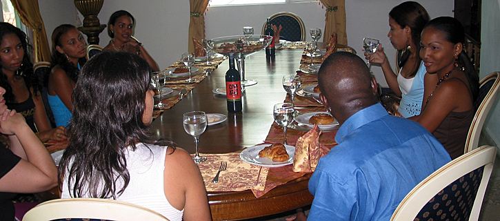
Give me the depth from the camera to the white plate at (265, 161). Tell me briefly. The depth of the white plate at (265, 161) is 8.8 ft.
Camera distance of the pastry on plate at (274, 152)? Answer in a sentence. The picture puts the pastry on plate at (274, 152) at a depth of 8.8 ft.
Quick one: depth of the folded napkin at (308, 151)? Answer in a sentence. The picture puts the folded napkin at (308, 151) at a depth of 8.4 ft.
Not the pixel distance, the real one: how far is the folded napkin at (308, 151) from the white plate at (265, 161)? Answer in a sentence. The direct distance between the folded napkin at (308, 151) and the white plate at (265, 161) works out to 0.6 ft.
